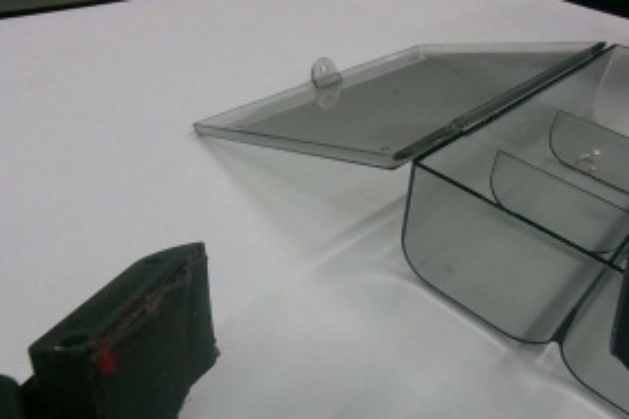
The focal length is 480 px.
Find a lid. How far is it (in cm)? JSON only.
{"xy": [369, 115], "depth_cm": 25.8}
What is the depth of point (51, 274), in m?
0.158
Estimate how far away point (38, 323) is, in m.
0.144
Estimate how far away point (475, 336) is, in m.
0.156
